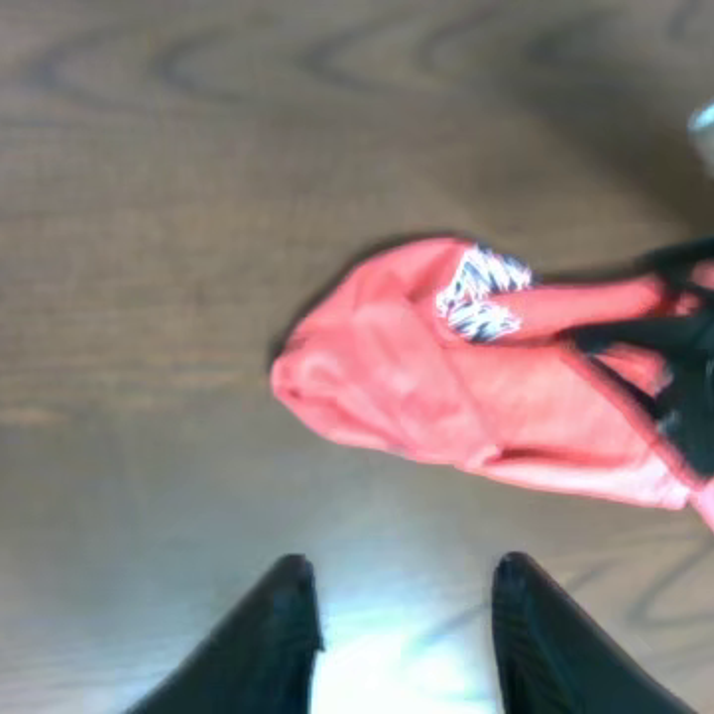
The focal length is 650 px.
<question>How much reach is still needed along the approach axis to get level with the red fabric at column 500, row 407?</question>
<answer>About 0.352 meters along the axis.</answer>
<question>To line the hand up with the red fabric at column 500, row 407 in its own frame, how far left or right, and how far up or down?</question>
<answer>Move 0.072 meters right and 0.177 meters down.</answer>
